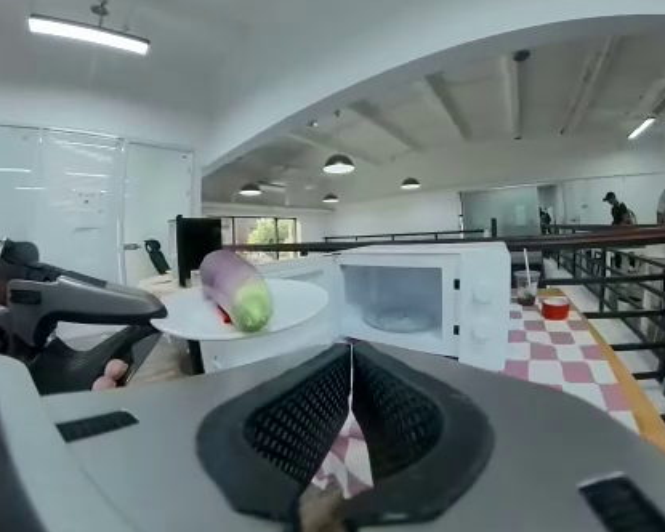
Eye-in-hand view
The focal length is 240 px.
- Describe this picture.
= A gripper faces a white microwave and a plate with a purple and green vegetable-like object, beside a checkered cloth in a bright room with railings and hanging lamps.
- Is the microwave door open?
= Yes, it's open.
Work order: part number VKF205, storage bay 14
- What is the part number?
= The part number is VKF205.
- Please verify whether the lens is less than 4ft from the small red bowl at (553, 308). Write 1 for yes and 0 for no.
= 1
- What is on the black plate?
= The plate is actually white, and it holds a purple and green eggplant-like object.
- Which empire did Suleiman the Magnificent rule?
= The Ottoman Empire
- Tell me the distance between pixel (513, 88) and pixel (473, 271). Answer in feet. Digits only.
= 14.1
